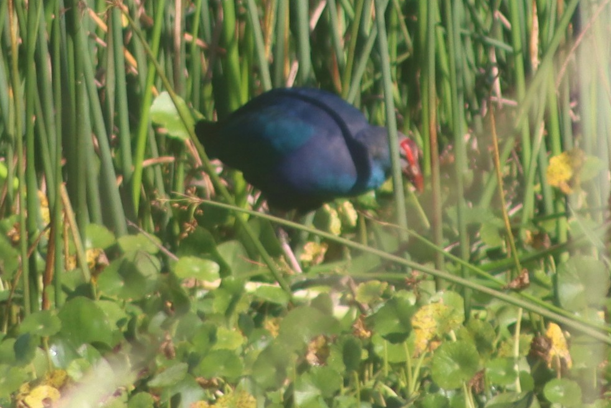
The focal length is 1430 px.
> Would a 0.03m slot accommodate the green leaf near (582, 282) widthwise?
nope
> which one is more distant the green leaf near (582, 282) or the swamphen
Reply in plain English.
It would be the swamphen.
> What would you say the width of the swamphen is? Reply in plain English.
Around 0.18m across.
